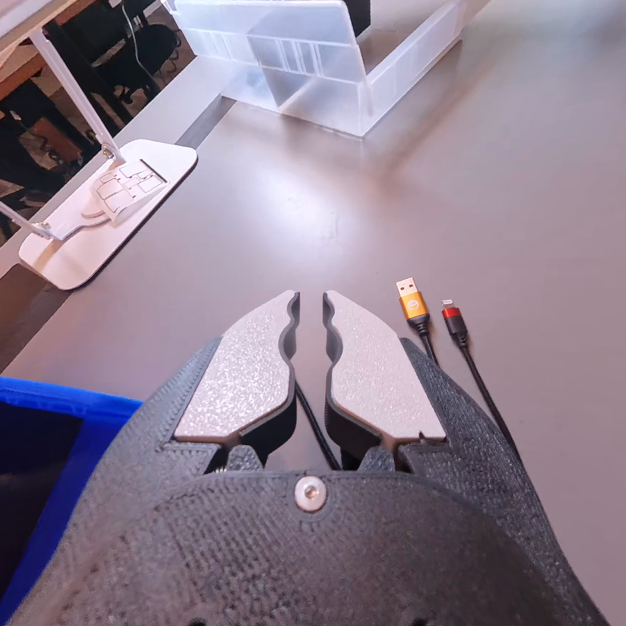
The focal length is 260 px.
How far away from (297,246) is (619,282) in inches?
8.48

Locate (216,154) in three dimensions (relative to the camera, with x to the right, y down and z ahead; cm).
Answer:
(-12.1, -19.8, 33.0)

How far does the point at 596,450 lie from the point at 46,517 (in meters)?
0.335

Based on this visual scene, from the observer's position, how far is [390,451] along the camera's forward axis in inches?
2.46

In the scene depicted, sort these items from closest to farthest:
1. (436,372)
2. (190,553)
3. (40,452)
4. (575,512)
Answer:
(190,553) < (436,372) < (575,512) < (40,452)

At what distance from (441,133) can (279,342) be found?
0.272 meters

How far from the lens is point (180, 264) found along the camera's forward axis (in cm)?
26.0

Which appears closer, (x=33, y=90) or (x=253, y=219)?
(x=253, y=219)

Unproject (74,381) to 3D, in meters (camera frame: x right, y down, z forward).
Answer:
(-0.208, 0.059, 0.231)

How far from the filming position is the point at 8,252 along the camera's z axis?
0.351 metres

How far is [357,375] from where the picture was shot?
80 millimetres

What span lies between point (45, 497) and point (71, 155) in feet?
6.810

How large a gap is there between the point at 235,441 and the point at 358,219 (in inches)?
8.23

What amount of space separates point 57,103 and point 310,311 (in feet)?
6.354

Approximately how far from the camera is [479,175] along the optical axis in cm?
21.8

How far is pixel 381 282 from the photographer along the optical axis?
199 mm

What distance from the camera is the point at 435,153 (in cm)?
24.0

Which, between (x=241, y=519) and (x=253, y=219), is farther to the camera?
(x=253, y=219)

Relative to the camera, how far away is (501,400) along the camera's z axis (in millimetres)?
149

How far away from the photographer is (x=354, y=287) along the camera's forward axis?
0.666ft

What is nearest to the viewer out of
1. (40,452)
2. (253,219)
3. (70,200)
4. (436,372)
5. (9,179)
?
(436,372)

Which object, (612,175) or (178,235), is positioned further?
(178,235)

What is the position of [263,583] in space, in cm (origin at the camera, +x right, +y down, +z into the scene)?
(-0.7, 4.1, 4.0)
